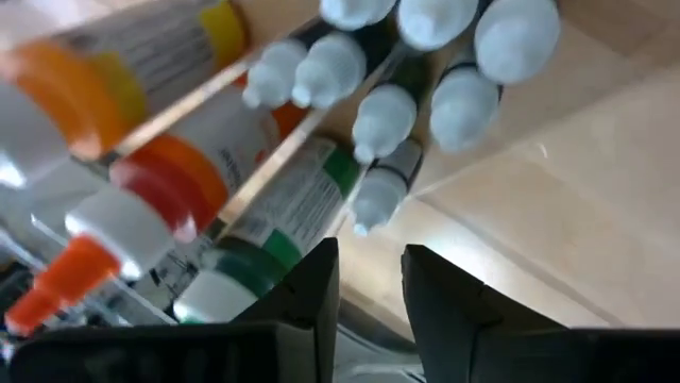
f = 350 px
between the white-capped bottle @ [390, 176] and the white cap @ [517, 27], the one farther from the fingertips is the white cap.
For the yellow bottle @ [90, 78] to line up with the gripper, a person would need to move it in this view to the right.
Gripper direction (vertical, image) to get closer to the yellow bottle @ [90, 78]: up.
